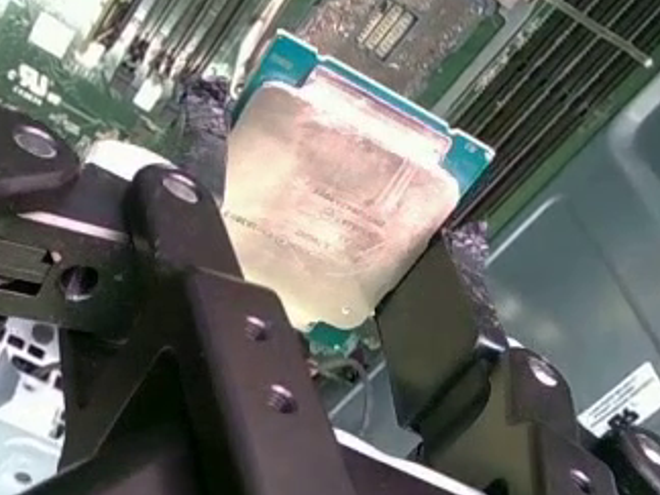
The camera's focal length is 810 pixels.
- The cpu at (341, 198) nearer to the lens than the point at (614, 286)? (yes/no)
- yes
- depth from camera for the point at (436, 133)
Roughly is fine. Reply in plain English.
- The point at (436, 133) sits about 15cm away.
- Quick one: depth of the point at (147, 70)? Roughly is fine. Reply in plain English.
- It's roughly 28cm from the lens.
